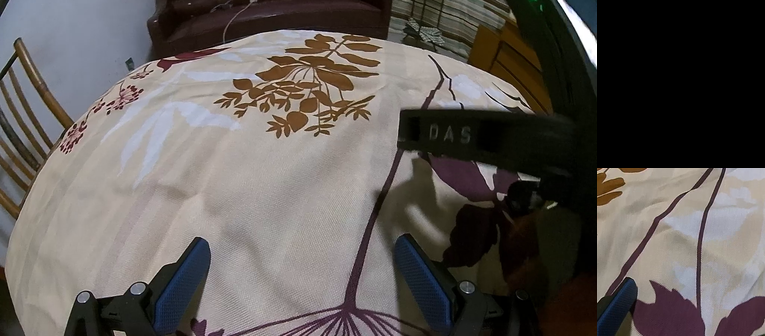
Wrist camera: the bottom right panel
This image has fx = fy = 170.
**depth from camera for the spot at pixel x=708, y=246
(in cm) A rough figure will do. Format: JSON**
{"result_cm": 12}

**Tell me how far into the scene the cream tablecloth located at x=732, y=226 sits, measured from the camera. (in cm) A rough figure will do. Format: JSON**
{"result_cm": 13}

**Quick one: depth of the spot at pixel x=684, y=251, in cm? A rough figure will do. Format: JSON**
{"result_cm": 12}

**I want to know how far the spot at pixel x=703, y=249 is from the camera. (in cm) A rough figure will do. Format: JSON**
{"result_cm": 12}

